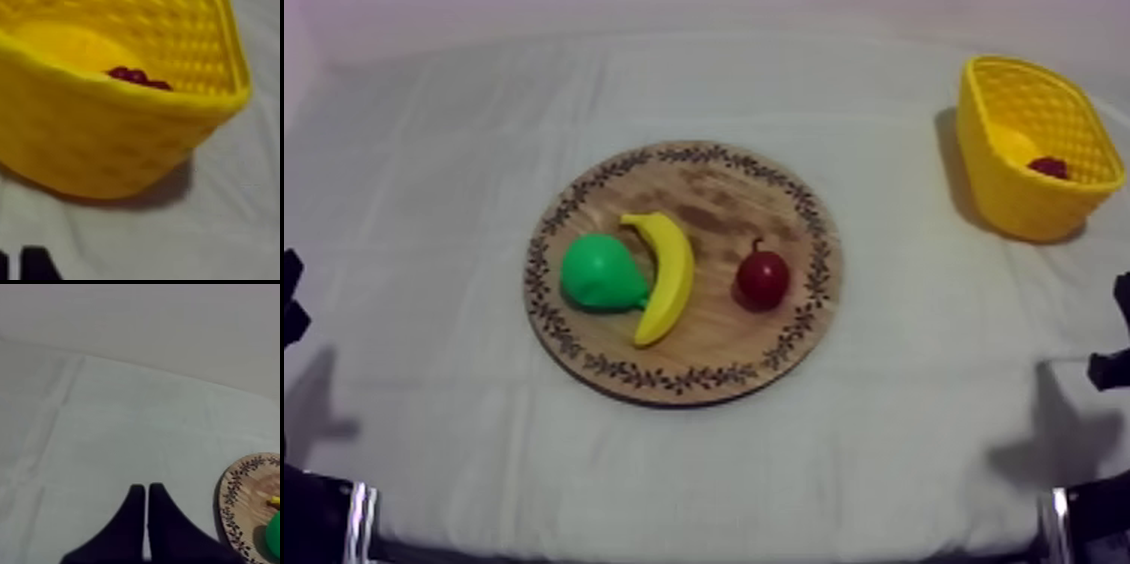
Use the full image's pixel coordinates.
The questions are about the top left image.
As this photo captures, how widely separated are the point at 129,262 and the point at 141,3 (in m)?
0.234

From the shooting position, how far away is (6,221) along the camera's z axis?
309 millimetres

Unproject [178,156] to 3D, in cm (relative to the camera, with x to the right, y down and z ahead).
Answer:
(2.3, 1.0, 32.2)

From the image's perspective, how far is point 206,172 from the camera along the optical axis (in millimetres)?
408

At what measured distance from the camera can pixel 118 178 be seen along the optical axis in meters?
0.323

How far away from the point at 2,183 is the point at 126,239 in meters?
0.087

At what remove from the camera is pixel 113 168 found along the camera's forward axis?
1.031 ft

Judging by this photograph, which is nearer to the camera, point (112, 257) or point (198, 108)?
point (198, 108)

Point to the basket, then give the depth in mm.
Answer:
(108, 118), 277 mm

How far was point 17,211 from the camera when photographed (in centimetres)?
31.8

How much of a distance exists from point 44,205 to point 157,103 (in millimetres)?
109

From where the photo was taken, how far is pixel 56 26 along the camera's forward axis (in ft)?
1.507

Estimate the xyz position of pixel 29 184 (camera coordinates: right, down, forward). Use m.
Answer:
(-0.071, 0.029, 0.335)

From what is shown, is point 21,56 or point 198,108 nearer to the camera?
point 21,56

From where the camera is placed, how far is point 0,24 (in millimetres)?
400

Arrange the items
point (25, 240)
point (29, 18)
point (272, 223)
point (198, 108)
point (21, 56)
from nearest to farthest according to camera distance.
point (21, 56) < point (198, 108) < point (25, 240) < point (272, 223) < point (29, 18)

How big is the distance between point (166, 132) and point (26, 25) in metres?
0.209

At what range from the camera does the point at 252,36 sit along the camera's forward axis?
59.7 centimetres
